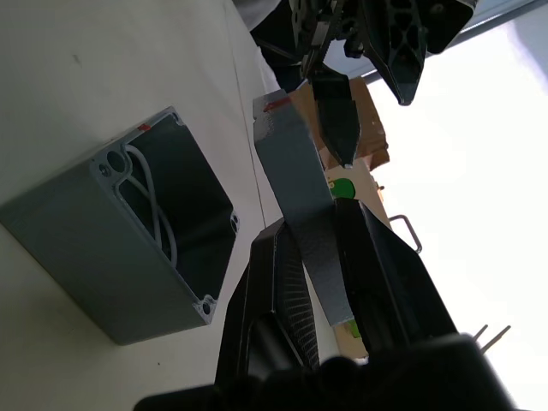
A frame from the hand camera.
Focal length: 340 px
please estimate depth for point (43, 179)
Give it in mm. 117mm
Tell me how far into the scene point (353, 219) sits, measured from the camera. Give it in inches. 3.1in
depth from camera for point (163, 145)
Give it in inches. 6.3in
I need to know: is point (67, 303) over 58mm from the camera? yes
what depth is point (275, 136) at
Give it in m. 0.082m
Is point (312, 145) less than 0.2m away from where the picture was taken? yes
